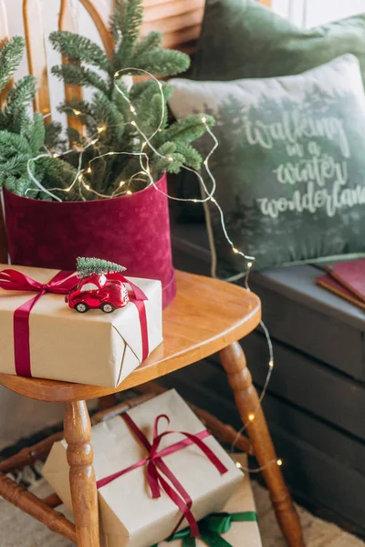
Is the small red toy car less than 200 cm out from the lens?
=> Yep
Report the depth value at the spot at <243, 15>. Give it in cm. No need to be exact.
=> 210
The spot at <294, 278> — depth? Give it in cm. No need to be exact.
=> 191
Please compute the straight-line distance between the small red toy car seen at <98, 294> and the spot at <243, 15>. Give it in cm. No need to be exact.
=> 82
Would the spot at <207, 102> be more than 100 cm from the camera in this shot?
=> Yep
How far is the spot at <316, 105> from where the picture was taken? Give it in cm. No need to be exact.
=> 194
